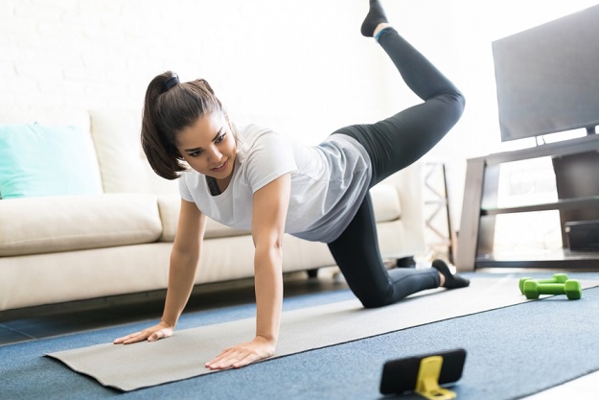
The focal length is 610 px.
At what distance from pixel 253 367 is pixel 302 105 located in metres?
3.16

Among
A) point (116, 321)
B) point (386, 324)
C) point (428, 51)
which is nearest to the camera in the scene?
point (386, 324)

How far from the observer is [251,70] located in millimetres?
3989

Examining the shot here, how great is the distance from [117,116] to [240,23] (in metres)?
1.29

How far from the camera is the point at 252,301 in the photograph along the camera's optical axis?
275cm

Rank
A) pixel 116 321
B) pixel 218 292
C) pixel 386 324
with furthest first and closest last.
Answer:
pixel 218 292
pixel 116 321
pixel 386 324

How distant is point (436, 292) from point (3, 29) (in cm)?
250

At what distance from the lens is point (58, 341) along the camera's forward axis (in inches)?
76.4

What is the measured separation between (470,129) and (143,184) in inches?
91.1

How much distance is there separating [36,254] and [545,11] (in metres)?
3.15

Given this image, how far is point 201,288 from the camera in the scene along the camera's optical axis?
3.48 meters

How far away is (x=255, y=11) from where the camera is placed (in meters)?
4.08

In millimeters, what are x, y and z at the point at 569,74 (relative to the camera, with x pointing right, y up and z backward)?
(1272, 591, -2895)

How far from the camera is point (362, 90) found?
15.2ft

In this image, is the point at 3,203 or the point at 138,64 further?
the point at 138,64

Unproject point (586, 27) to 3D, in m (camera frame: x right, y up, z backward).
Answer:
(1.31, 0.79, -2.82)

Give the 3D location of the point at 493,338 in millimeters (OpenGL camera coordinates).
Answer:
(435, -310, -1372)

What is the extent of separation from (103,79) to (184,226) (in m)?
2.00

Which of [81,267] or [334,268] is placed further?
[334,268]

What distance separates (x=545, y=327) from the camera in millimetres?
1444

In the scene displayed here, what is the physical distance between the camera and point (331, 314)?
6.47ft

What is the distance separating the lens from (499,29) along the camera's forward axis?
13.1ft

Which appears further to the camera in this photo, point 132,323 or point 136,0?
point 136,0
